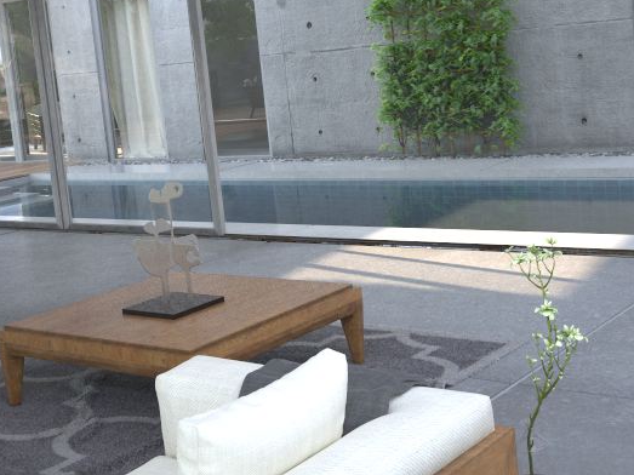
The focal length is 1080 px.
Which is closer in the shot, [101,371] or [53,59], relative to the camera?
[101,371]

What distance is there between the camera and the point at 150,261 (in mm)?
4322

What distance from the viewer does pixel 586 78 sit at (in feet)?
34.2

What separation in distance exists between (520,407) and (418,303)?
163 cm

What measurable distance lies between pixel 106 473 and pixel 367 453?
164cm

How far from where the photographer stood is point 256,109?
13.1m

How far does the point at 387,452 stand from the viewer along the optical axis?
2.27 meters

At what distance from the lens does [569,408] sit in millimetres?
3872

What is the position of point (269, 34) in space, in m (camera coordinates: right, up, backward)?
(-0.56, 2.41, -12.64)

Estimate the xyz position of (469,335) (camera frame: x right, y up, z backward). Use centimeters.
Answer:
(68, -43, -485)

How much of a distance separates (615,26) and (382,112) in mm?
2650

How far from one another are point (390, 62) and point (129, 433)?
8.07 m

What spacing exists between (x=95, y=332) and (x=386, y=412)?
1908mm

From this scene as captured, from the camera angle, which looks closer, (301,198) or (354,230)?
(354,230)

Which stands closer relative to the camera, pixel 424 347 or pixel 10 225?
pixel 424 347

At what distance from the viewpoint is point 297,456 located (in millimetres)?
2266

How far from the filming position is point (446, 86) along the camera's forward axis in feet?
36.7

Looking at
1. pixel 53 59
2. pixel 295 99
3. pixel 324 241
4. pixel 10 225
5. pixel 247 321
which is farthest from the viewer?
pixel 295 99

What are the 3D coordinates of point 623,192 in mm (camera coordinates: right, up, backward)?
(2421, 365, -8620)

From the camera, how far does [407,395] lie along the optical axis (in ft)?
8.49

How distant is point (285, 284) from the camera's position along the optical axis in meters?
4.65

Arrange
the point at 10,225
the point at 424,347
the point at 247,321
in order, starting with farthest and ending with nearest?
1. the point at 10,225
2. the point at 424,347
3. the point at 247,321

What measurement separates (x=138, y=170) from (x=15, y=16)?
188 centimetres
